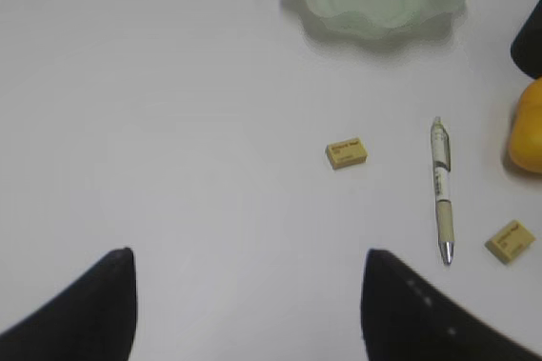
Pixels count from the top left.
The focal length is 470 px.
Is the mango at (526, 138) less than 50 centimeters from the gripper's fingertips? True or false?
True
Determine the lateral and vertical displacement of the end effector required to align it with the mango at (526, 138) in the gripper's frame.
Right by 24.2 centimeters / down by 5.7 centimeters
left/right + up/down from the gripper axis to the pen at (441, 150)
Right by 18.2 centimeters / down by 7.6 centimeters
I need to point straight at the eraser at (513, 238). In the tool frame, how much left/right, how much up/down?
Right by 21.8 centimeters / down by 12.4 centimeters
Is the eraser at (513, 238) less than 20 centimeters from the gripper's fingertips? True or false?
False
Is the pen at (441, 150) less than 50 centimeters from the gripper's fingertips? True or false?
True
